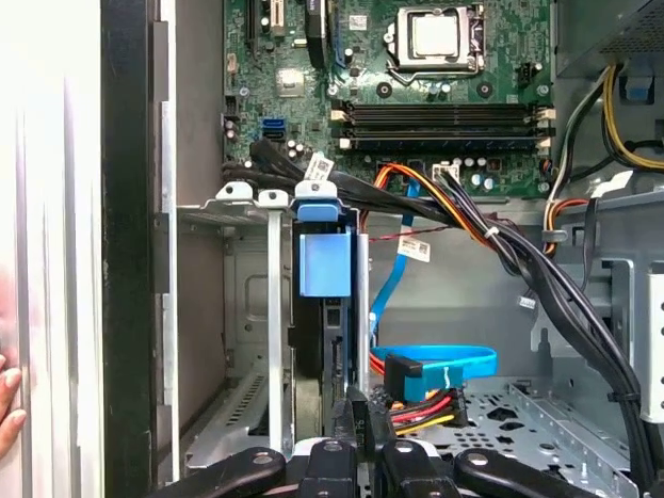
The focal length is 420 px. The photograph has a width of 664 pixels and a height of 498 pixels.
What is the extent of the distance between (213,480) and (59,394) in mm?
319

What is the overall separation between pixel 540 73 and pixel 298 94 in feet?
0.594

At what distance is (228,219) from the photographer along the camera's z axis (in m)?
0.260

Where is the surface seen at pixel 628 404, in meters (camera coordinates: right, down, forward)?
(0.139, 0.073, 0.195)

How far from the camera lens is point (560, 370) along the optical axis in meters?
0.306

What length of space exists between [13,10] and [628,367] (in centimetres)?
48.9

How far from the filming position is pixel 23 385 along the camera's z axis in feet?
1.108

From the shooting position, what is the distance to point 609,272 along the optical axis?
31.2 cm

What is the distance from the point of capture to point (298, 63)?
31.6 cm

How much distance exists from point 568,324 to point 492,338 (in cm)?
12.7

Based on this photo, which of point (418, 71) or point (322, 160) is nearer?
point (322, 160)

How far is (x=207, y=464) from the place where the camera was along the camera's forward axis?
7.03 inches

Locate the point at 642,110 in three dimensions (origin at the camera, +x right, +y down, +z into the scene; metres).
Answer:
(0.238, -0.106, 0.321)

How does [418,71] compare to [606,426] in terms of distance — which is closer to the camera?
[606,426]

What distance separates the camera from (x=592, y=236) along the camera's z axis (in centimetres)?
24.7

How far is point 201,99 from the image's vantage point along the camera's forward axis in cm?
26.7

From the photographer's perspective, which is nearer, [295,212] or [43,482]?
[295,212]

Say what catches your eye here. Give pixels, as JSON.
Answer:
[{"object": "blue flat cable", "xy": [447, 360]}]
